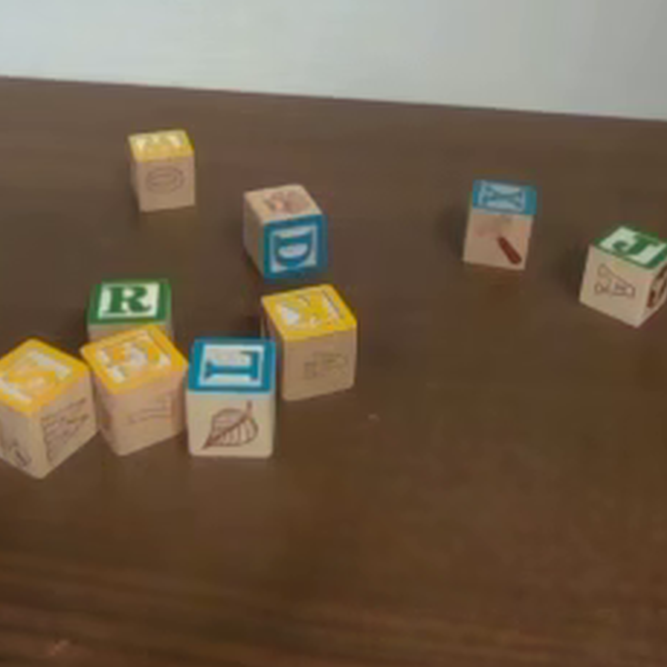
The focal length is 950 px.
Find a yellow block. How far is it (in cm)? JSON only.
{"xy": [137, 358], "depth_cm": 34.1}
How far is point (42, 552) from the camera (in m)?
0.303
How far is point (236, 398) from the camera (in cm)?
33.0
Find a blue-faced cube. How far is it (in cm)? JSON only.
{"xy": [233, 361], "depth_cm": 34.1}
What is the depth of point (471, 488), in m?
0.334
